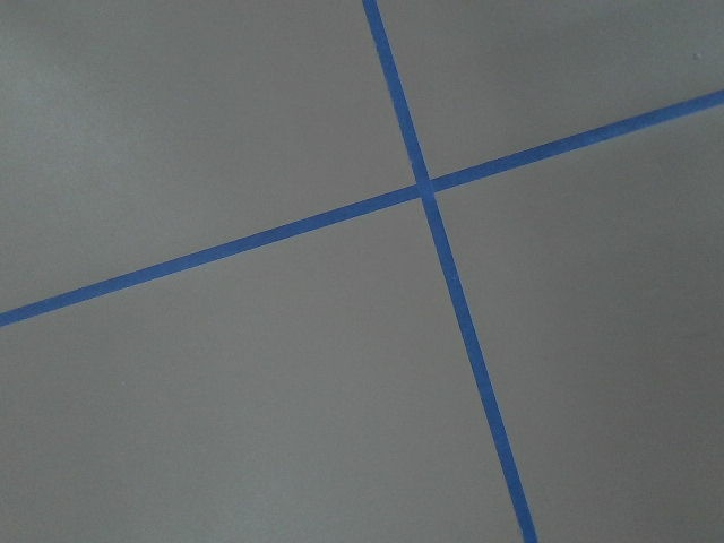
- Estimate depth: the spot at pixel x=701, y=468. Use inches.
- 14.4 in.
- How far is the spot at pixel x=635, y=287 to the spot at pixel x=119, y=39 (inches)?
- 16.7 in.
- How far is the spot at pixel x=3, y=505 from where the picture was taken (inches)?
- 16.2 in.
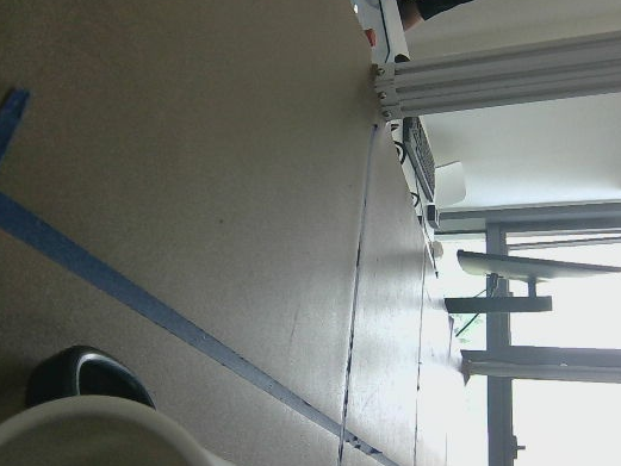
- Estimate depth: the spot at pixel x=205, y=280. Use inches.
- 11.1 in.
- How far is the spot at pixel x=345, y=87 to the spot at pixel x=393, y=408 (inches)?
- 15.6 in.
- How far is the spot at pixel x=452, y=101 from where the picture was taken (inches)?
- 24.8 in.
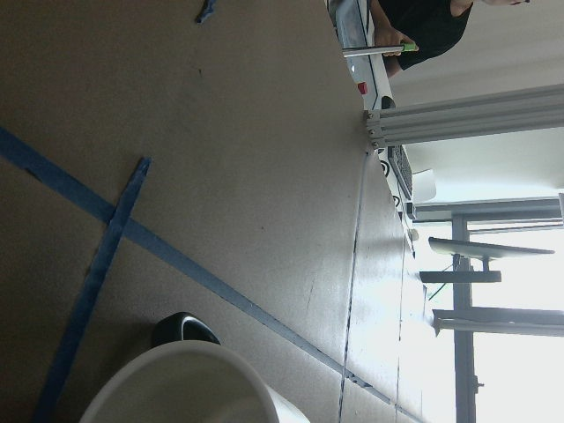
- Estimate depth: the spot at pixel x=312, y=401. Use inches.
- 16.5 in.
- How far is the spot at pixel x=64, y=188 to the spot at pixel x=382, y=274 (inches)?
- 24.8 in.
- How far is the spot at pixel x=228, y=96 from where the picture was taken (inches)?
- 11.7 in.
